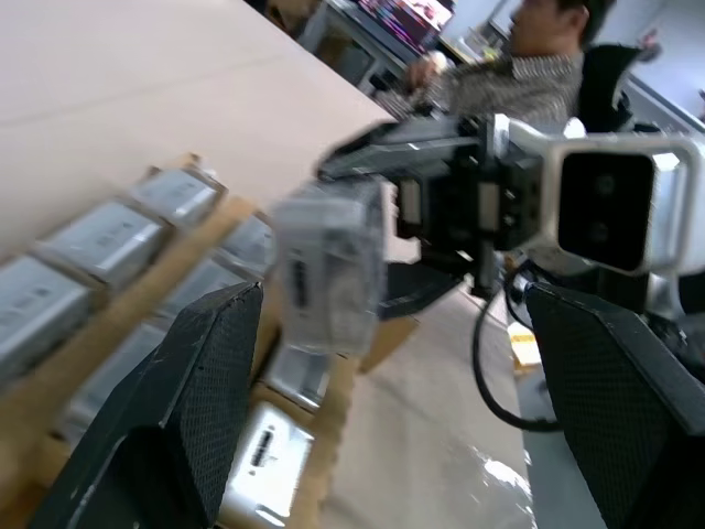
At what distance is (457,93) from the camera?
105.4 centimetres

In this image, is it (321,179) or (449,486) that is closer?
(321,179)

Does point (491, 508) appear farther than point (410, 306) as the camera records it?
Yes

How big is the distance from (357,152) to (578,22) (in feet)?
3.429

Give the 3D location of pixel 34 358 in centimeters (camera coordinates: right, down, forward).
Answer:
(-10.1, 2.9, 13.7)

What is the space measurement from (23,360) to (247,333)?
0.085 metres

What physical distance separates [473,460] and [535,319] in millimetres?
205

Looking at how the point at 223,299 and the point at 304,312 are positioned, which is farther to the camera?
the point at 304,312

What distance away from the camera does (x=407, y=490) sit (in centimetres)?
22.8

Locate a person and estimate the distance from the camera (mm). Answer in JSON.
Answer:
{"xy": [530, 65], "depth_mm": 952}

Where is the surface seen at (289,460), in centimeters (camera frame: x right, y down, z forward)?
(-2.2, 6.6, 14.9)

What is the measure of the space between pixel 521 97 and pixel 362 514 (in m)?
0.957

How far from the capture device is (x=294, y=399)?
0.168 meters

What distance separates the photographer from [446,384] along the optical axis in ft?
1.016

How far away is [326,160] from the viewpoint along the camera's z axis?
0.421 feet

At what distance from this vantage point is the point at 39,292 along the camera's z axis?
140mm

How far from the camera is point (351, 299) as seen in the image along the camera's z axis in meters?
0.114

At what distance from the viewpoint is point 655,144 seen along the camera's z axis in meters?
0.134
